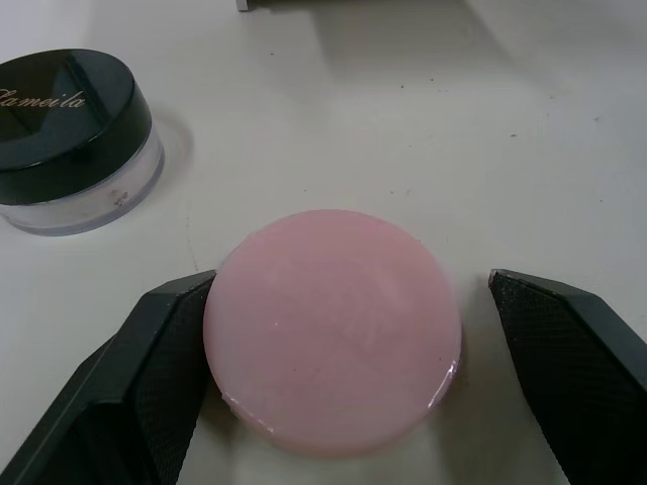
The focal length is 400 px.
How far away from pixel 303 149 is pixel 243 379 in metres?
0.084

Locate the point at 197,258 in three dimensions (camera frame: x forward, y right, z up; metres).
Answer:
(0.110, -0.034, -0.004)

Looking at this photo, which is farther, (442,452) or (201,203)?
(201,203)

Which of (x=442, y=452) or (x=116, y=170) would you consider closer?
(x=442, y=452)

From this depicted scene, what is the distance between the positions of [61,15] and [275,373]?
0.710ft

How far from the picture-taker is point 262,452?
7.8cm

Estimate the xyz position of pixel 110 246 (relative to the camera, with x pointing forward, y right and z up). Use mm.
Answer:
(117, -62, -1)

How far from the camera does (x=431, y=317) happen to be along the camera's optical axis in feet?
0.275

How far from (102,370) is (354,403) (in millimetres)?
44

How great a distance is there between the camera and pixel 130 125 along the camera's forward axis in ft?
0.364

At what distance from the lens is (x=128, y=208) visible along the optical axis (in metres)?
0.123

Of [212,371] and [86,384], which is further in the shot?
[212,371]

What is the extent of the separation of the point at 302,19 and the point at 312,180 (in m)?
0.104

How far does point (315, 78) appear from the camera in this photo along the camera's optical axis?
0.531 ft

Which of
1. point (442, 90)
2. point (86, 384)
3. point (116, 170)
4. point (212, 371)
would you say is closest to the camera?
point (86, 384)

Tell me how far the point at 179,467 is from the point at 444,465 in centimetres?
5.2

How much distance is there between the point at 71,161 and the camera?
3.97 inches

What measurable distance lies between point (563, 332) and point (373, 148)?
0.085 m

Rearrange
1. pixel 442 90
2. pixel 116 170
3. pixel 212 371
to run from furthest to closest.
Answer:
1. pixel 442 90
2. pixel 116 170
3. pixel 212 371

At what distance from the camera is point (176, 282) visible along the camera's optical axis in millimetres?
96

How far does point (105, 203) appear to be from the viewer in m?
0.116

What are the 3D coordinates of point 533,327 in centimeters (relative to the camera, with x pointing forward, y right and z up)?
(8.5, 4.6, -1.8)

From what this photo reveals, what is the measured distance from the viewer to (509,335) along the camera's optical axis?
9.3 centimetres
